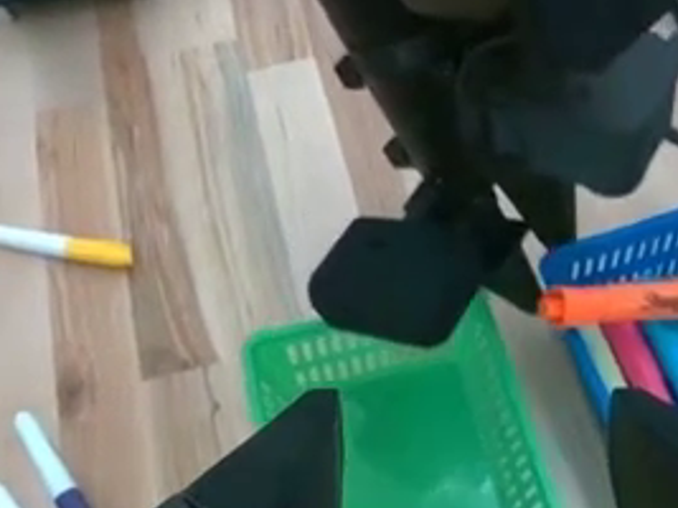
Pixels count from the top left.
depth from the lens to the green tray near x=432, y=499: 38.7 cm
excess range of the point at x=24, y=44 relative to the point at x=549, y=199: 16.8 cm
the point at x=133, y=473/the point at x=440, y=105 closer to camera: the point at x=440, y=105
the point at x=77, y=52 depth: 53.7 cm
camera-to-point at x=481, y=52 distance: 27.7 cm
